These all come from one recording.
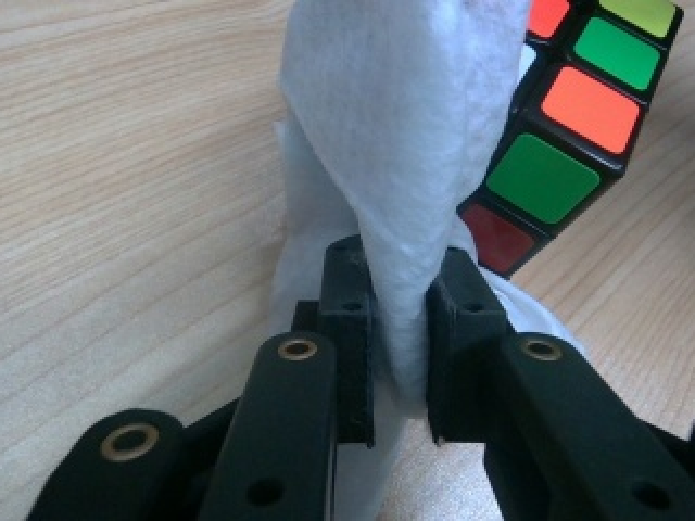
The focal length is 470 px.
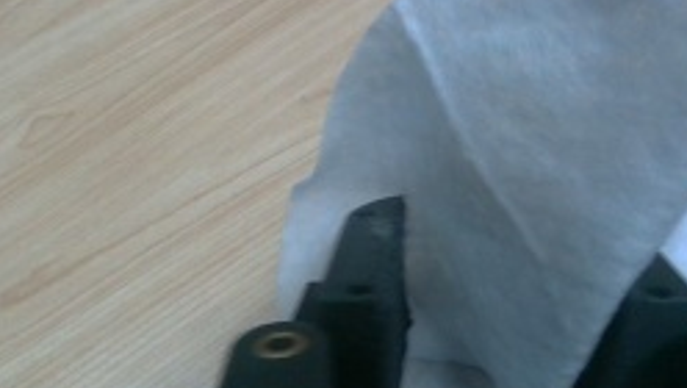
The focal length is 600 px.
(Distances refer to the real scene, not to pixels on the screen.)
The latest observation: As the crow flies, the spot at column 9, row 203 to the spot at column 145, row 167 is 4.7 centimetres.
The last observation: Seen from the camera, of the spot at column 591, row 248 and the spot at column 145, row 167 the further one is the spot at column 145, row 167.
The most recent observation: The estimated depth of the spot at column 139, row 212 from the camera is 21.1 centimetres.
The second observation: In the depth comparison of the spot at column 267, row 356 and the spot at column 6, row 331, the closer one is the spot at column 267, row 356.
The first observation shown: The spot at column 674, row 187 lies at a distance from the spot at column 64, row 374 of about 18.1 centimetres.
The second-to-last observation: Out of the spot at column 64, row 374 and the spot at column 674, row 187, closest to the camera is the spot at column 64, row 374.
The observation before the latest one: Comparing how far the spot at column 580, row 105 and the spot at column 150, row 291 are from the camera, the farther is the spot at column 150, row 291.
